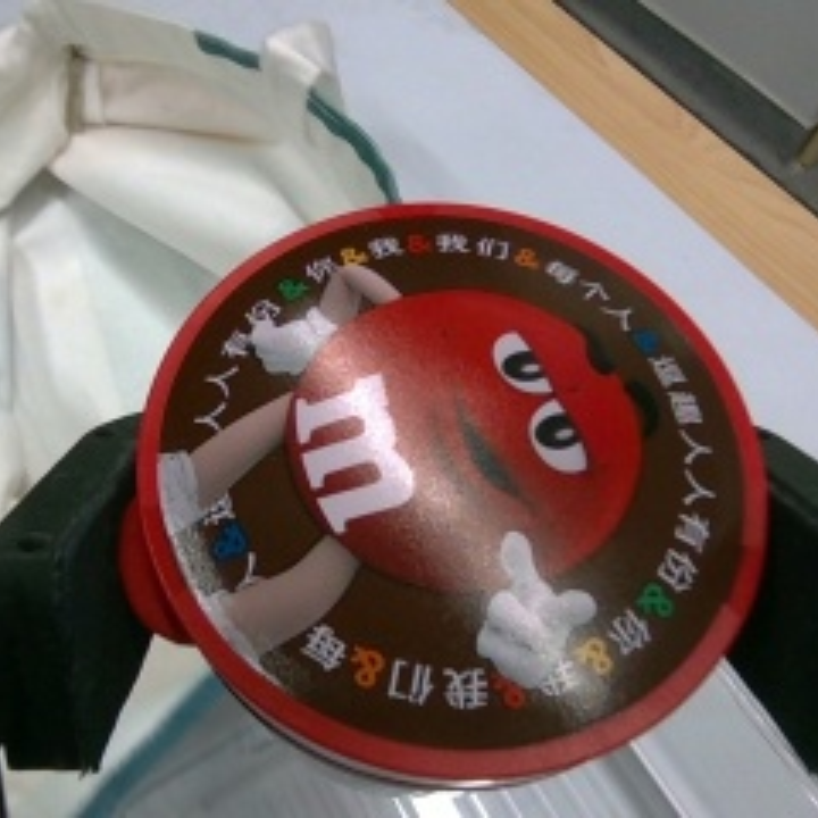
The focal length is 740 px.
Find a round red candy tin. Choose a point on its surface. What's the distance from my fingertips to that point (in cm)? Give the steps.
Where the fingertips would meet: at (418, 465), depth ≈ 11.2 cm
Round red candy tin: at (455, 495), depth ≈ 7.7 cm
Ahead = object depth − fingertip depth = 7.7 − 11.2 = -3.5 cm
Right of the fingertips ≈ 0.1 cm
Down from the fingertips ≈ 0.1 cm
Distance = √(ahead² + right² + down²) = √((-3.5)² + 0.1² + 0.1²) = 3.5 cm
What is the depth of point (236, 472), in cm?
7.8
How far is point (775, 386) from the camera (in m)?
0.344
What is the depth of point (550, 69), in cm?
48.6
